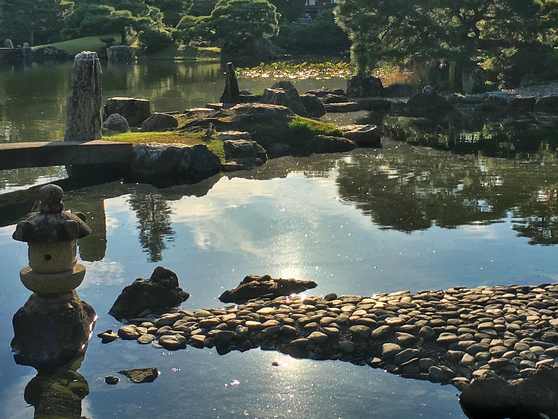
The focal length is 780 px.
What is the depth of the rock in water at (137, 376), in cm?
496.5
